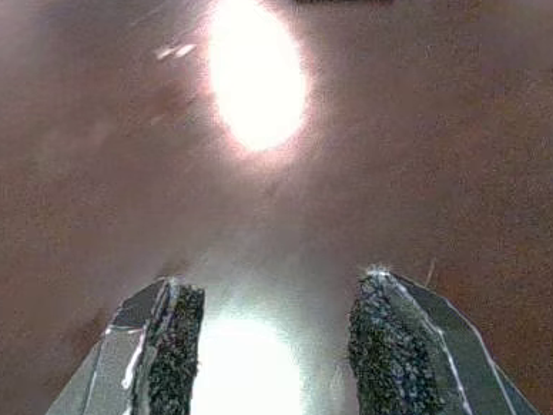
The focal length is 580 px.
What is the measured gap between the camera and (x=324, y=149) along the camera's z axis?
0.884 ft

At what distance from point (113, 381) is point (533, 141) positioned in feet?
0.74

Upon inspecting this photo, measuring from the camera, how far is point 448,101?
280mm

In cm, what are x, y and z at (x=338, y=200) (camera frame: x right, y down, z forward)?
(2.5, -0.3, 24.5)

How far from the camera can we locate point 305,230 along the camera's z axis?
0.774ft

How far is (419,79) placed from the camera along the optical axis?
297 mm

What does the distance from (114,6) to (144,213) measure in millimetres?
234

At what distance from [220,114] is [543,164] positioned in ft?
0.50

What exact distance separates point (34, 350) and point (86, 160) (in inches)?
4.49

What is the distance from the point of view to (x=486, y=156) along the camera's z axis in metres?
0.25

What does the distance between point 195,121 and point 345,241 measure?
0.383ft

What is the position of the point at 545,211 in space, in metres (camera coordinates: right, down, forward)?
(0.098, 0.002, 0.224)

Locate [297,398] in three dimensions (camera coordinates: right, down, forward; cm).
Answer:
(0.6, 6.0, 18.2)

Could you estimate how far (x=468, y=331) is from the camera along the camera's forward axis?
0.284 ft

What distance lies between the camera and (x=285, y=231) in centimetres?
23.7

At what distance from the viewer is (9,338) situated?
0.22 metres

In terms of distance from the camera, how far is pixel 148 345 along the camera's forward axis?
3.23 inches

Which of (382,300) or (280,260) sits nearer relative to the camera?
(382,300)

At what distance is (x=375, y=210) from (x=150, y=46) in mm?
210

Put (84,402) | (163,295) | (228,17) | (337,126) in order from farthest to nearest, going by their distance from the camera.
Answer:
1. (228,17)
2. (337,126)
3. (163,295)
4. (84,402)

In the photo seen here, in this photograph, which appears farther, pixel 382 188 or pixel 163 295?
pixel 382 188

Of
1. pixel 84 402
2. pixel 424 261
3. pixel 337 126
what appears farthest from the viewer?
pixel 337 126

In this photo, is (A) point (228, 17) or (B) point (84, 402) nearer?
(B) point (84, 402)
